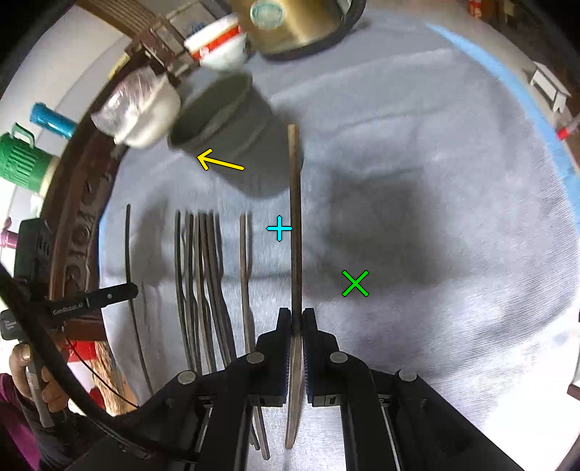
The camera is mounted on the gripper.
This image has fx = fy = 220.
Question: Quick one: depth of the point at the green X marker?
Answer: 0.155 meters.

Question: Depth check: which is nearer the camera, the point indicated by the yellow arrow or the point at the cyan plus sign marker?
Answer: The point indicated by the yellow arrow.

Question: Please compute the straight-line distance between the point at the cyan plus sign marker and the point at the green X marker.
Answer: 0.079 meters.

